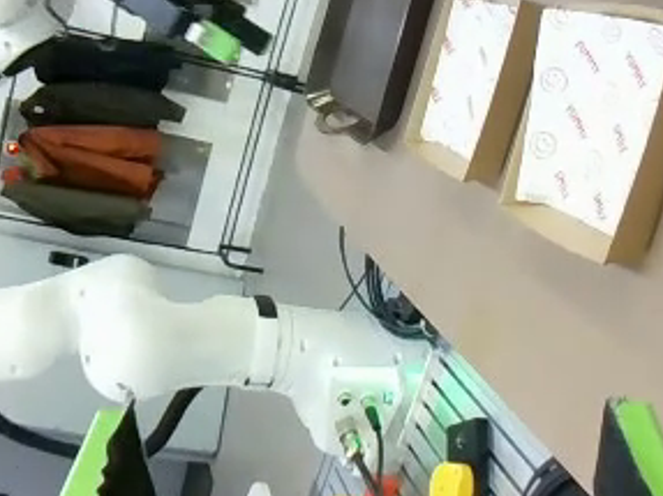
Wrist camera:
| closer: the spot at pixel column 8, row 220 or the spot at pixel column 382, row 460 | The spot at pixel column 382, row 460. |
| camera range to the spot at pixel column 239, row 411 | 4.39 meters. |
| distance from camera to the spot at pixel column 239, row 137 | 4.39 meters. |
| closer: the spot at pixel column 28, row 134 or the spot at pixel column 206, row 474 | The spot at pixel column 28, row 134. |
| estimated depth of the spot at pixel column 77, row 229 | 4.20 meters. |
